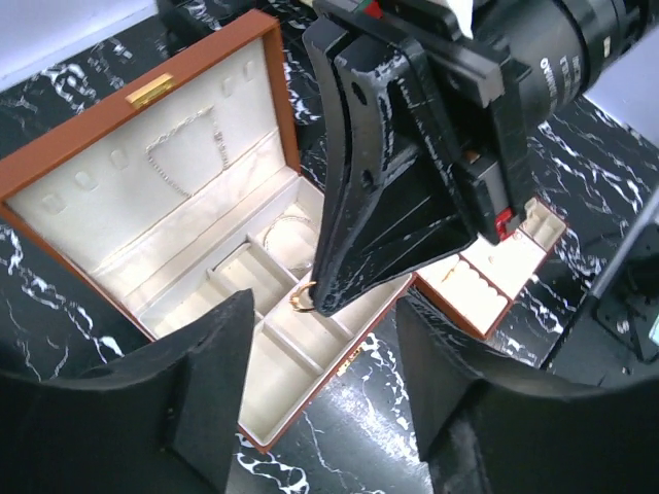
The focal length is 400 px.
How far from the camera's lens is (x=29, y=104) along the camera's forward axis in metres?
0.49

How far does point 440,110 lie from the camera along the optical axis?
12.2 cm

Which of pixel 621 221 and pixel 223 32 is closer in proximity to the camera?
pixel 223 32

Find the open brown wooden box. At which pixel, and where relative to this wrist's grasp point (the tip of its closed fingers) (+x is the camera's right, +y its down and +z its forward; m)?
(270, 443), offset (-0.051, 0.147, 0.196)

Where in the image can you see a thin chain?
[183, 150]

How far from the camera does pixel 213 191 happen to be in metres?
0.38

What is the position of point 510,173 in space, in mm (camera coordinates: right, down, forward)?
(62, -27, 138)

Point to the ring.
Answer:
[300, 298]

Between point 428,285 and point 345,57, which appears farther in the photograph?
point 428,285

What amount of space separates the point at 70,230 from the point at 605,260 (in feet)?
2.07

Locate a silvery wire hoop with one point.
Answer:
[285, 231]

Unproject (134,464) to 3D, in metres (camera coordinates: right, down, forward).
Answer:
(-0.030, 0.033, 0.061)

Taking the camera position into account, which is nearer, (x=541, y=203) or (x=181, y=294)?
(x=181, y=294)

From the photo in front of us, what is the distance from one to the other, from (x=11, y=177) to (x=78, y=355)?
236 mm

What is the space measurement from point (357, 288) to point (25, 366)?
0.38 metres

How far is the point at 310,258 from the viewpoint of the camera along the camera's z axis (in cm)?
47.2

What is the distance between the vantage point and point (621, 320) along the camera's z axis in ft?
1.68

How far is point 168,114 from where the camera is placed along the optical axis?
29.5 cm

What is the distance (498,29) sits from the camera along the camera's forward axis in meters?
0.13

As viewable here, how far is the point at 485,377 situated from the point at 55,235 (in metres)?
0.31

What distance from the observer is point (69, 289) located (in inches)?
16.52
